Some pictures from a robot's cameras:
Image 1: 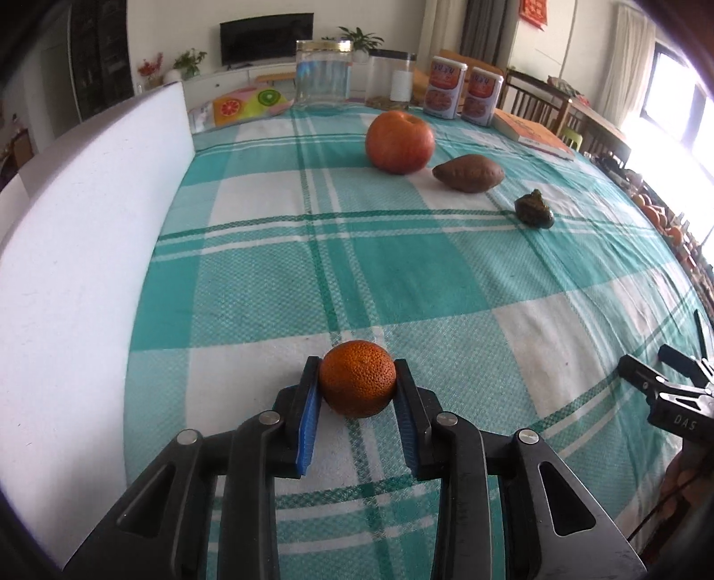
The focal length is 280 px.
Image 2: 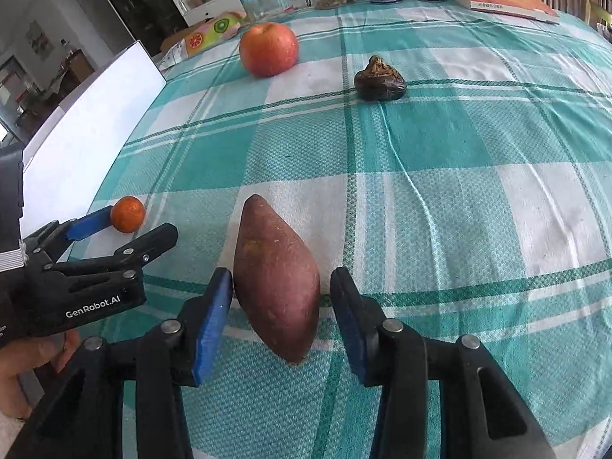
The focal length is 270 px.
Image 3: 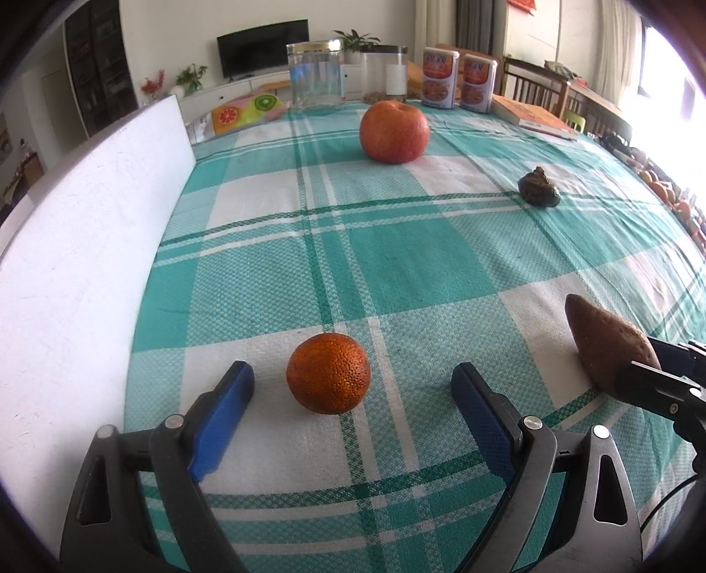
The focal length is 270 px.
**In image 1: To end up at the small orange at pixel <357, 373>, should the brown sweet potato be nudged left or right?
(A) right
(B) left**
B

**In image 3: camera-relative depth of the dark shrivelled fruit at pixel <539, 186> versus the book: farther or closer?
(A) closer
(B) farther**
A

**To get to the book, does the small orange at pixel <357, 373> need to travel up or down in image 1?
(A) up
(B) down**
A

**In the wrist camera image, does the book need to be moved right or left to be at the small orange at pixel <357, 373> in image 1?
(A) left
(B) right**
A

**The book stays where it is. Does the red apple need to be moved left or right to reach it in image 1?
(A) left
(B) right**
B

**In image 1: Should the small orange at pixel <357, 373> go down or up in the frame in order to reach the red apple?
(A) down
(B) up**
B

